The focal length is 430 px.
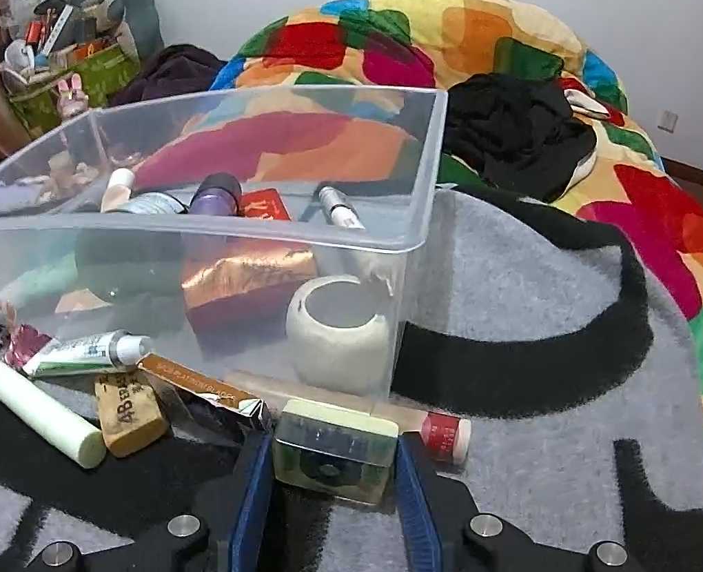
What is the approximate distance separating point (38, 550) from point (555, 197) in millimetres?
575

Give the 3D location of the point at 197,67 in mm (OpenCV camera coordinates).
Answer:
(-361, -544, 893)

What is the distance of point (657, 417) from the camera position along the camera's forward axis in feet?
0.435

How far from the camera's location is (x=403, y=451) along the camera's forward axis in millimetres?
106

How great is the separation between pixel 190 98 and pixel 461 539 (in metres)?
0.273

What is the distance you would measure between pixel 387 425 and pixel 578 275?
136mm

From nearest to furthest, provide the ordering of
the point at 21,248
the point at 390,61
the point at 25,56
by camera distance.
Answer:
the point at 21,248
the point at 390,61
the point at 25,56

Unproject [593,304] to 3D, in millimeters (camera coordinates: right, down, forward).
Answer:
(114, 6, 178)

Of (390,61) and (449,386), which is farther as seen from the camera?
(390,61)

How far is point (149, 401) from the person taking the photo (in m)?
0.133

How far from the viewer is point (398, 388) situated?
0.153 meters

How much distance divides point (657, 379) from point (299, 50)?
777 millimetres

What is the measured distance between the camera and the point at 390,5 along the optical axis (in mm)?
727

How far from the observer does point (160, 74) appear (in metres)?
0.855

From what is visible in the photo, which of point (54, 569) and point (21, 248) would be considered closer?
point (54, 569)

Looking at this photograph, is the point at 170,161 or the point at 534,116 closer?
the point at 170,161

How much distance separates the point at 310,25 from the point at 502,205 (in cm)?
69.7

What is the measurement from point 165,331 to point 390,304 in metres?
0.085

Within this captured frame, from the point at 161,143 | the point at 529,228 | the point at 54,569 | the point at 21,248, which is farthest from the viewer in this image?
the point at 161,143

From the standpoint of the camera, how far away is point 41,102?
134.1cm

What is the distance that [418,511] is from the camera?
0.271 ft

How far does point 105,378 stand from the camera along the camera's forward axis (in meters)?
0.145

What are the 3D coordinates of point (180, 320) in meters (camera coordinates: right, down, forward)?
(-0.058, 0.011, 0.137)
